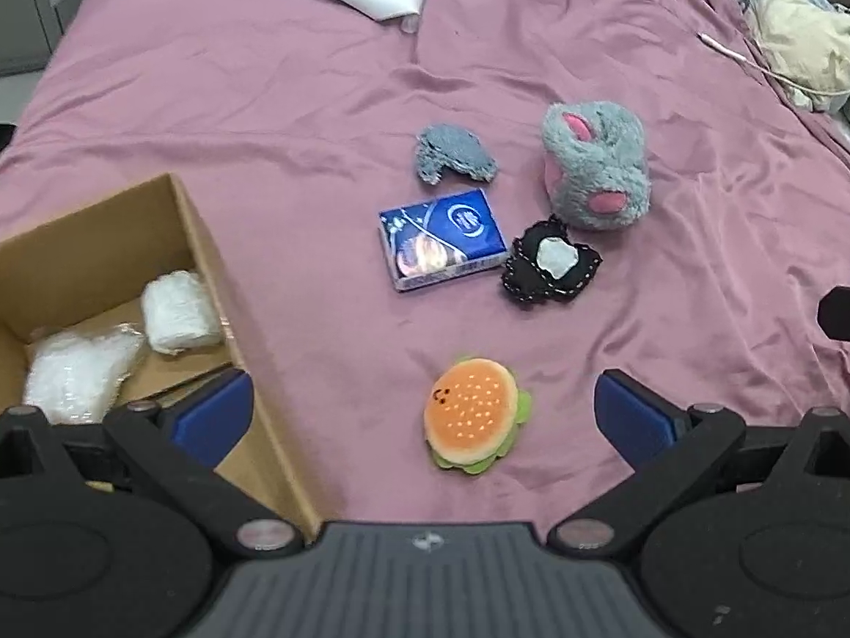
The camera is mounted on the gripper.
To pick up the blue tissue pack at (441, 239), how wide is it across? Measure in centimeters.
7.2 cm or so.
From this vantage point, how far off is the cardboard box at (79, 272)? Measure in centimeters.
26.6 cm, roughly.
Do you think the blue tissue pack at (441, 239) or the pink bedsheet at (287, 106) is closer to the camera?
Going with the blue tissue pack.
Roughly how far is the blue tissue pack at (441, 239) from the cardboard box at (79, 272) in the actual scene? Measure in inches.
Roughly 8.7 in in a straight line.
